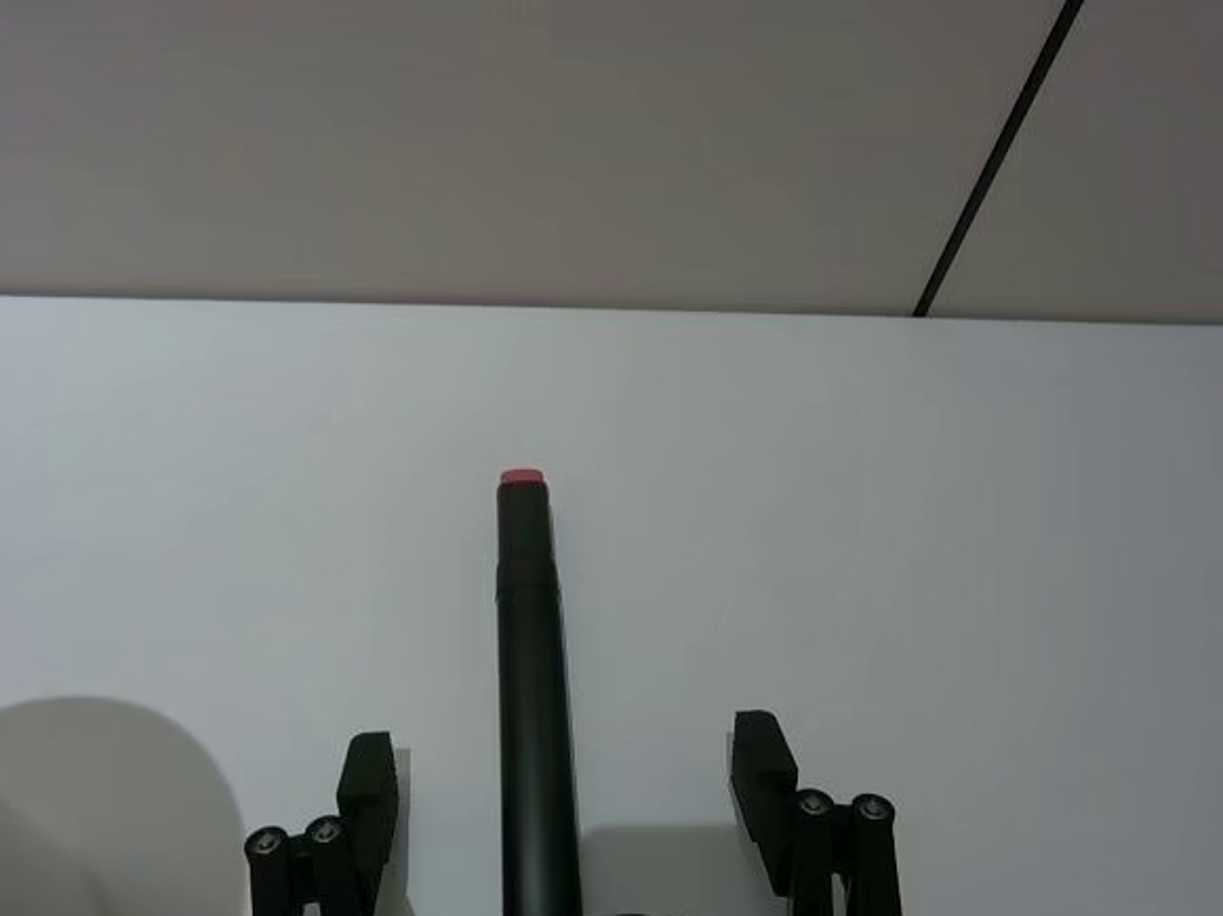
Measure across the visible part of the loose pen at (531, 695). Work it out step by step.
Actual span: about 1.5 cm
Endpoints: (500, 697), (567, 694)
Span in pixels = sqrt((567 - 500)^2 + (697 - 694)^2) = 67 px
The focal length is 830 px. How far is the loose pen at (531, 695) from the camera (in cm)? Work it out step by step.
Depth = focal length * actual span / span in pixels = 830 * 1.5 / 67 = 18.6 cm
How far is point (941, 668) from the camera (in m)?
0.209
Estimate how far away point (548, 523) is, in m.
0.209
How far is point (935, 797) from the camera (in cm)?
19.2
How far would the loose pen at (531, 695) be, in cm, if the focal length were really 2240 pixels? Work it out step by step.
Depth = focal length * actual span / span in pixels = 2240 * 1.5 / 67 = 50.1 cm
